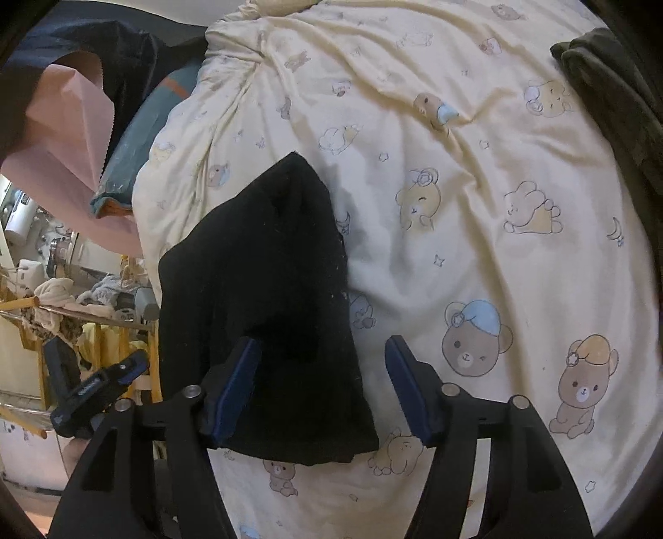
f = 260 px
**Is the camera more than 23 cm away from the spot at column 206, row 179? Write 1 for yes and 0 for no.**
1

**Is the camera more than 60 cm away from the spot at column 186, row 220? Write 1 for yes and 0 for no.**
0

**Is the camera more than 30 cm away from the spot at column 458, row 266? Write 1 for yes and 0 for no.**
0

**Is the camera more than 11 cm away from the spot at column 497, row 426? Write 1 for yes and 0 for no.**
0

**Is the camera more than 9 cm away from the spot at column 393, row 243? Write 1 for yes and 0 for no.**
1

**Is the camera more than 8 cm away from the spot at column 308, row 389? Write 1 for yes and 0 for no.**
1

